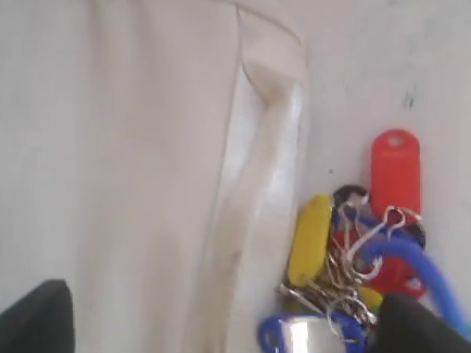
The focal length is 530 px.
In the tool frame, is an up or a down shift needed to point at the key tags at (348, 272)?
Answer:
Move down.
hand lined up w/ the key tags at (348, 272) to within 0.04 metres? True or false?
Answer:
False.
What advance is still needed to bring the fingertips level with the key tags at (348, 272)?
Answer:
Around 95 millimetres forward.
